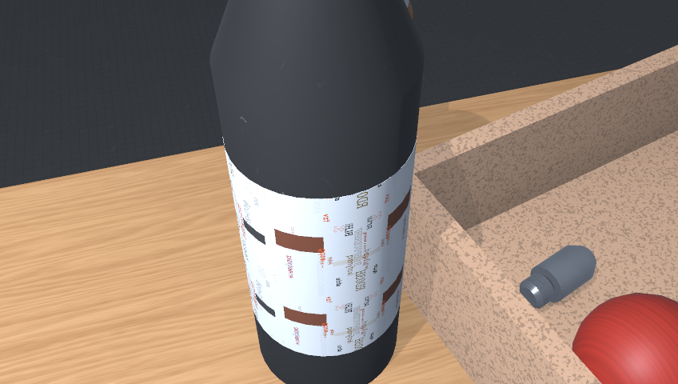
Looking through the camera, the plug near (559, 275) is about 37.9 cm away.
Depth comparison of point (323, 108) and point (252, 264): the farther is point (252, 264).
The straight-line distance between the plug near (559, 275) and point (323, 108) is 21.3 cm.
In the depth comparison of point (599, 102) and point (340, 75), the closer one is point (340, 75).
